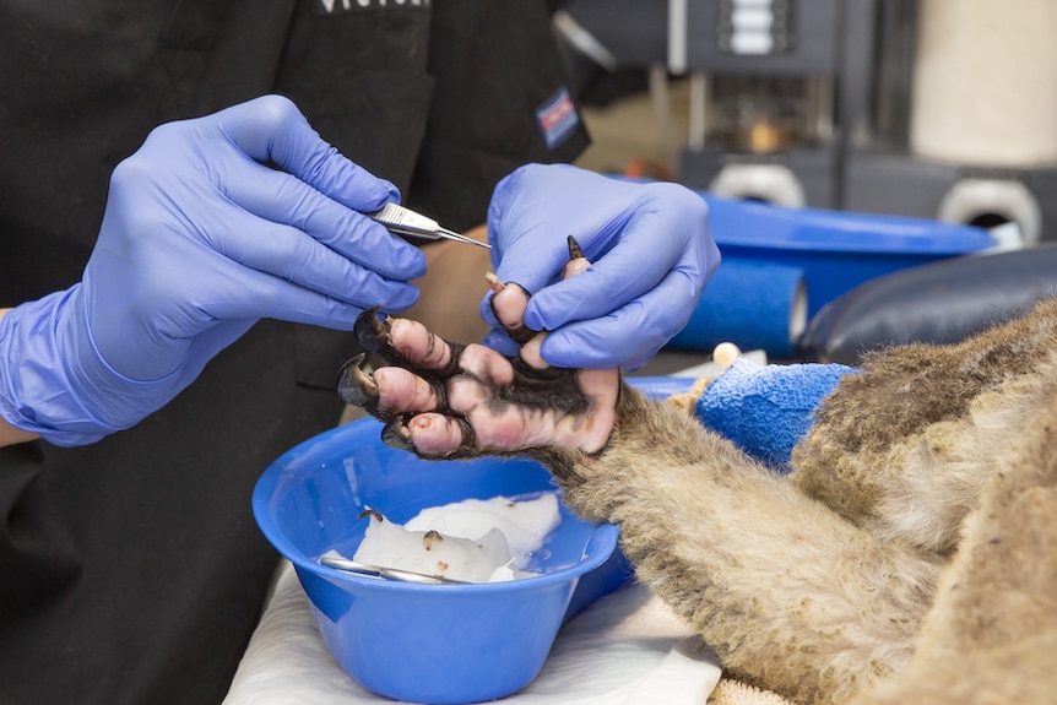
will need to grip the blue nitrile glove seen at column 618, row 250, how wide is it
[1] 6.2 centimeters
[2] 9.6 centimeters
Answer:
[2]
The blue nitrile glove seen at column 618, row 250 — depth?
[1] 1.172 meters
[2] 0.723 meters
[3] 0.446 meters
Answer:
[2]
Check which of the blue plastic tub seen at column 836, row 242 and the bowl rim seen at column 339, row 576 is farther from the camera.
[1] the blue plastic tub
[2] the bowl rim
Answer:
[1]
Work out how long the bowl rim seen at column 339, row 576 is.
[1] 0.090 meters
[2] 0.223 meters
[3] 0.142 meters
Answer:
[3]
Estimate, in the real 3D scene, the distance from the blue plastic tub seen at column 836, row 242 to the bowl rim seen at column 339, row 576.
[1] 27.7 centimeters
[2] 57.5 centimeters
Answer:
[2]
